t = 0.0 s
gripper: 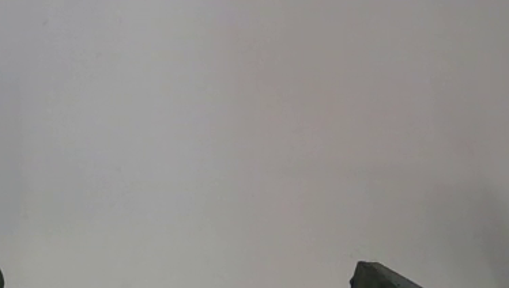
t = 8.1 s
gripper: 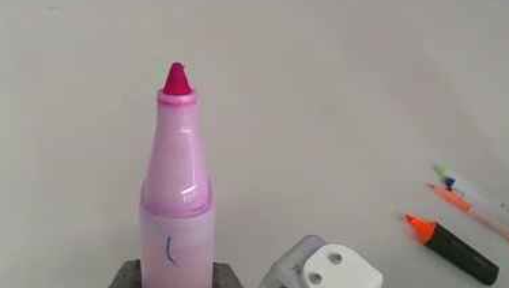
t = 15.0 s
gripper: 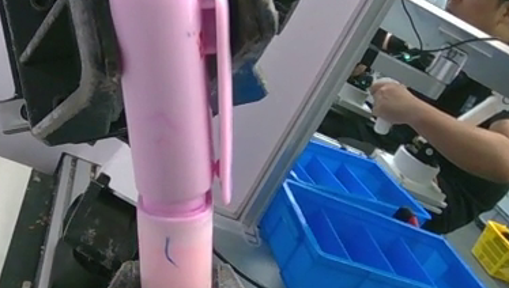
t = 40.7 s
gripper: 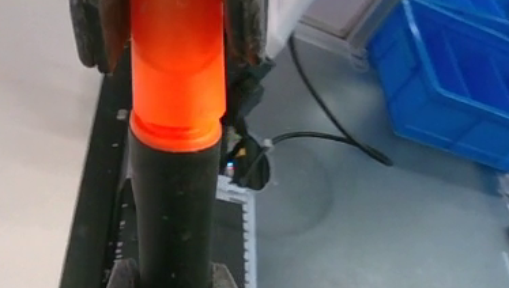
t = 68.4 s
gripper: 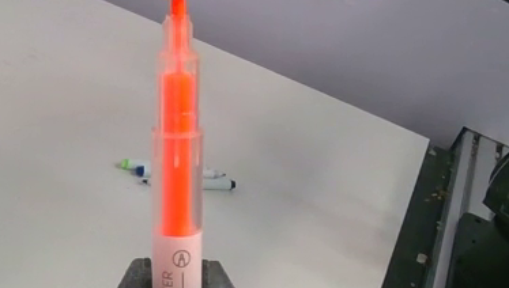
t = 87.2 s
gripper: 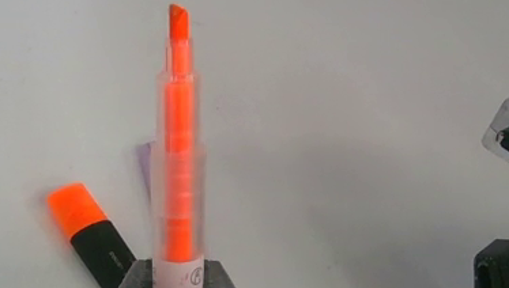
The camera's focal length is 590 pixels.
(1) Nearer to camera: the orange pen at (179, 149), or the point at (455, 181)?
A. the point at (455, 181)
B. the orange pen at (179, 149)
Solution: B. the orange pen at (179, 149)
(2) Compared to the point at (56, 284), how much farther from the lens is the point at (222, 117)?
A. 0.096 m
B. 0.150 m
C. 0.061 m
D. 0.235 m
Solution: B. 0.150 m
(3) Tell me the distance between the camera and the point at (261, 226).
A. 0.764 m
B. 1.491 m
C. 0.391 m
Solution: C. 0.391 m
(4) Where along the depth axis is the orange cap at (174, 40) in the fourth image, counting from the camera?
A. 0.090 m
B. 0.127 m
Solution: A. 0.090 m
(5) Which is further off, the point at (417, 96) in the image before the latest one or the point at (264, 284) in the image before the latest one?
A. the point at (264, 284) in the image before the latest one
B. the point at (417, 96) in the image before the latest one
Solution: B. the point at (417, 96) in the image before the latest one
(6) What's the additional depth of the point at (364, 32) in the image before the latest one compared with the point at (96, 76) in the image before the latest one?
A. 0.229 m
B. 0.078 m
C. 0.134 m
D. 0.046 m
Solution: C. 0.134 m
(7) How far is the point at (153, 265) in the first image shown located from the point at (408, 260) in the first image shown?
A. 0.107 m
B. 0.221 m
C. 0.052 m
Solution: B. 0.221 m
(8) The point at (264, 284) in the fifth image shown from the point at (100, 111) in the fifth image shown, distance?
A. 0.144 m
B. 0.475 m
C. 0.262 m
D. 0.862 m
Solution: C. 0.262 m
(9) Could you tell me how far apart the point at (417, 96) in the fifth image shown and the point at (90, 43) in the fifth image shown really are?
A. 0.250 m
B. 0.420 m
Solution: B. 0.420 m
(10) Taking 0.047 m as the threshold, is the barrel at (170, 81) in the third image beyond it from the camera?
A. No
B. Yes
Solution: B. Yes
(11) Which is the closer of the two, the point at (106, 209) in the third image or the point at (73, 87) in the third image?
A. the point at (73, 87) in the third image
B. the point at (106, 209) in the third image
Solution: A. the point at (73, 87) in the third image
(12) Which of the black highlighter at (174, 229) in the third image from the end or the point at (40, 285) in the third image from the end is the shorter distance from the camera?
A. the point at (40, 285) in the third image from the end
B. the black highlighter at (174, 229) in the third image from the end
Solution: B. the black highlighter at (174, 229) in the third image from the end
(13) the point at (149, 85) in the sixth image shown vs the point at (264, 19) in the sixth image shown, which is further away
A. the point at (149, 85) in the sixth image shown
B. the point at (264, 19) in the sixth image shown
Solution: B. the point at (264, 19) in the sixth image shown
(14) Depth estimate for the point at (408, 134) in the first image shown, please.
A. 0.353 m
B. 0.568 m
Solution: B. 0.568 m
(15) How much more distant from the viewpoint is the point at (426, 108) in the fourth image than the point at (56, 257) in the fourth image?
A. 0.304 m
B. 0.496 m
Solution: A. 0.304 m
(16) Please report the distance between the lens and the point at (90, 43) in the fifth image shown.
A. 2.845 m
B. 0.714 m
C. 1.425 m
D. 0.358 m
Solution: B. 0.714 m
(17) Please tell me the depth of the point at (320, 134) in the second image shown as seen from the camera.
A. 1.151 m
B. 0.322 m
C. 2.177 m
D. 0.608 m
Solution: D. 0.608 m
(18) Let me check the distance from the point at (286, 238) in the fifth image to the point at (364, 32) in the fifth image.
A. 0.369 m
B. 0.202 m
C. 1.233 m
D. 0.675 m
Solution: A. 0.369 m
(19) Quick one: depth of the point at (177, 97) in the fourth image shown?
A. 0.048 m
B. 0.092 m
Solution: B. 0.092 m
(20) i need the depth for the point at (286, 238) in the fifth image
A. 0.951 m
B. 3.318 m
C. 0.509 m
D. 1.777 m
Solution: C. 0.509 m
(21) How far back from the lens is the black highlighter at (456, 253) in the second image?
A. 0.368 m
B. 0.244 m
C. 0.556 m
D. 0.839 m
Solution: C. 0.556 m
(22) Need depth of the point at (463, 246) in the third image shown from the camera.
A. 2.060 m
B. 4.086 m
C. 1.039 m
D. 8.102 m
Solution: B. 4.086 m
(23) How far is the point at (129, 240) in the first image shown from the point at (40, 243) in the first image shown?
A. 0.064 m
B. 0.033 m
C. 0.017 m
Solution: A. 0.064 m
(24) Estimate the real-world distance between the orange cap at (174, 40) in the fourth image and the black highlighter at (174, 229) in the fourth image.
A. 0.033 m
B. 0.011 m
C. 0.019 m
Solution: A. 0.033 m
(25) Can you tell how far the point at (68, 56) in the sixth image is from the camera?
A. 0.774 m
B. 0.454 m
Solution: B. 0.454 m
